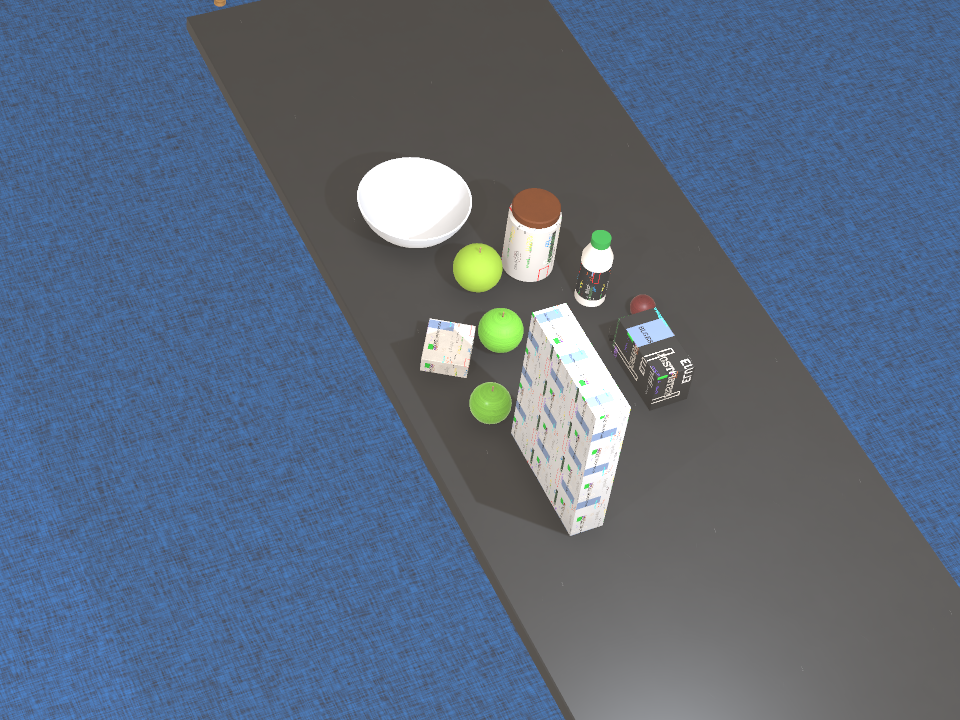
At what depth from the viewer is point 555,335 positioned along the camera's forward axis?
2.939 metres

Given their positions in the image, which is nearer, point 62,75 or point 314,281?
point 314,281

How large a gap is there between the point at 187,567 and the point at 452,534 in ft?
1.660

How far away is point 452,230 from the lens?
3.334 metres

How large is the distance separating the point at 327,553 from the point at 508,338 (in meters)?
1.001

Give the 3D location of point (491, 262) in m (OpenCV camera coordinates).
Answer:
(0.018, -0.148, 3.295)

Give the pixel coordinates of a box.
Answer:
[569, 418]

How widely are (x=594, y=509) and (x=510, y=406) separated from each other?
22.0 cm

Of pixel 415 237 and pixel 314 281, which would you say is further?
pixel 314 281

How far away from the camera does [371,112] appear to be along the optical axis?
357.1 cm

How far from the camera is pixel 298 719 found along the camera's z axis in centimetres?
384.9

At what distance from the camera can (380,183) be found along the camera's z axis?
342.1 cm

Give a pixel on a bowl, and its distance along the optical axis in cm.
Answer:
[414,201], 344.2 cm

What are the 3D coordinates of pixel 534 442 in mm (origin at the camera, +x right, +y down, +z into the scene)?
(78, 118, 3091)

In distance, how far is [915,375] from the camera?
450.8 cm

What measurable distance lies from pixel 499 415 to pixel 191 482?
1.178 meters

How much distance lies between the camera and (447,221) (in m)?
3.413

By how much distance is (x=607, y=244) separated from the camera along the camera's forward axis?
10.668 feet

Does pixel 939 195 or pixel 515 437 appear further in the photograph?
pixel 939 195
